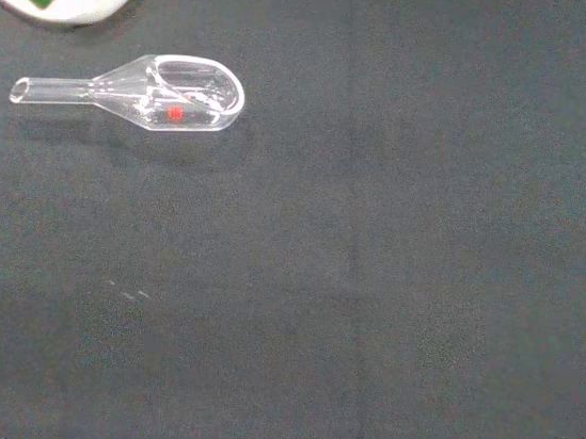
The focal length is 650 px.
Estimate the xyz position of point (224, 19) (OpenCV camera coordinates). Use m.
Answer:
(-0.039, -0.114, 0.370)

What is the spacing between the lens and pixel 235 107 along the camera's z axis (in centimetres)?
33.8

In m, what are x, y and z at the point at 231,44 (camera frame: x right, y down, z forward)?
(-0.034, -0.098, 0.363)

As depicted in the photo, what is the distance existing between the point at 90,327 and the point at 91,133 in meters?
0.10

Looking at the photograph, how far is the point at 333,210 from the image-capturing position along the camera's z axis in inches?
12.91

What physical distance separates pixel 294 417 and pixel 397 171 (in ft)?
0.47

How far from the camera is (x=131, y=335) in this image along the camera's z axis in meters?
0.27

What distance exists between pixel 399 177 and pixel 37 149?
0.596 ft

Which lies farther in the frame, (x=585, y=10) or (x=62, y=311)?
(x=585, y=10)

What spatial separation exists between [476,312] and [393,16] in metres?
0.19

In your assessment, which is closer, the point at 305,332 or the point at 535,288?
the point at 305,332

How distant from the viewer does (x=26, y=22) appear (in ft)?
1.10

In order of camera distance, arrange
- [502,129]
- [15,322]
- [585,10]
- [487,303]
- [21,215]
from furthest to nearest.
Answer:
[585,10]
[502,129]
[487,303]
[21,215]
[15,322]

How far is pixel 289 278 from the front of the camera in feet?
1.00

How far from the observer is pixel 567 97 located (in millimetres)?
412

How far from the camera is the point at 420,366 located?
0.984 feet

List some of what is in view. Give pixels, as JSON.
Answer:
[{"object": "small glass scoop", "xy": [157, 94]}]

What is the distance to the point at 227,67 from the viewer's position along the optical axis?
1.166ft
